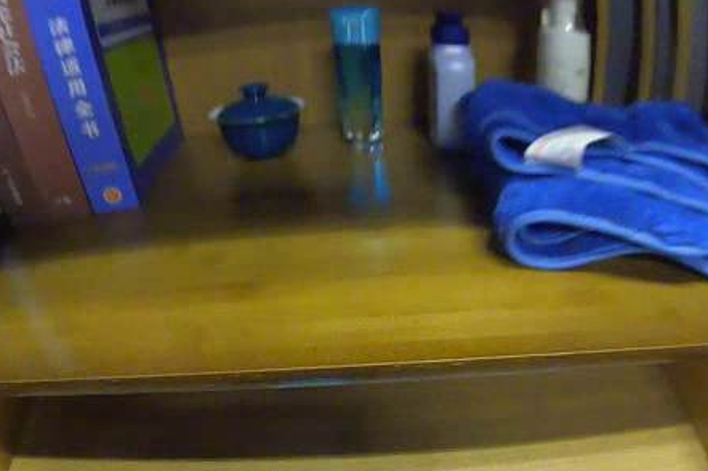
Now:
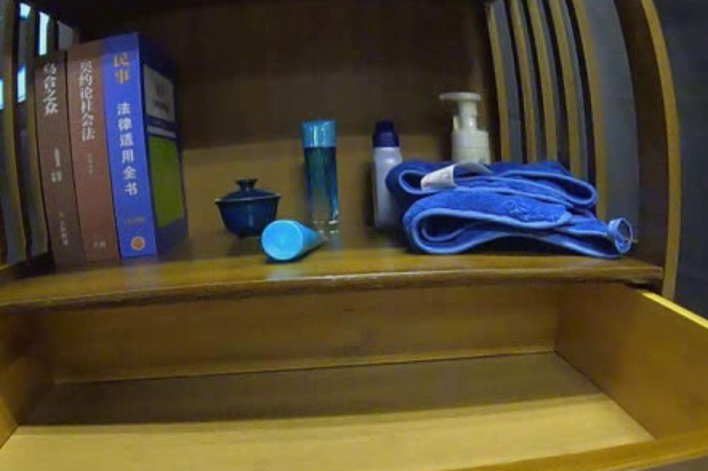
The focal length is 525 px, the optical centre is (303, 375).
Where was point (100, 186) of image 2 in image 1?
[47, 132]
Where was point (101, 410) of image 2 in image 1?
[101, 440]
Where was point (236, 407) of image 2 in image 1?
[261, 443]
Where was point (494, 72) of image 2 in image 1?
out of view
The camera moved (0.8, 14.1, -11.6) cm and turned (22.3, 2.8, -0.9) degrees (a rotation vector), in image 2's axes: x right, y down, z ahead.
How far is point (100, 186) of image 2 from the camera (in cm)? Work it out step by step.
Match in image 1: (47, 132)
Lens distortion: too large to triangulate
Depth by eye ≈ 46.0 cm
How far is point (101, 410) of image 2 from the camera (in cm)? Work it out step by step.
Match in image 1: (101, 440)
Lens distortion: too large to triangulate
Depth by eye ≈ 40.6 cm
